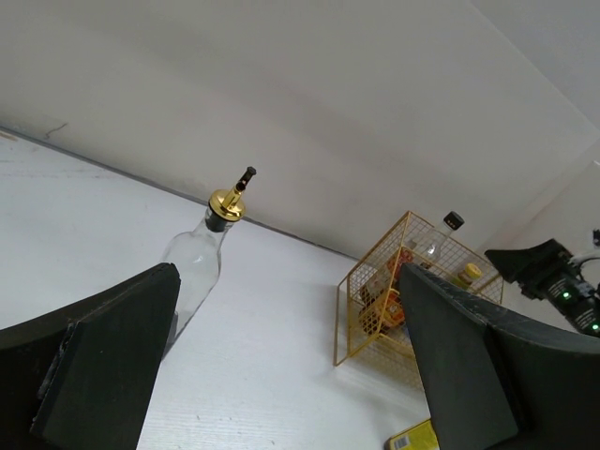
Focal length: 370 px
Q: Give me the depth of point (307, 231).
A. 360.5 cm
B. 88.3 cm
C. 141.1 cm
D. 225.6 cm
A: B
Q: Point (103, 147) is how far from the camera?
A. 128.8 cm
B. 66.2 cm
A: B
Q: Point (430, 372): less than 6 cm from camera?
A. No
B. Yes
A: A
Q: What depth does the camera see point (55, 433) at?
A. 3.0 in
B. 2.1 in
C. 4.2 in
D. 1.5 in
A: A
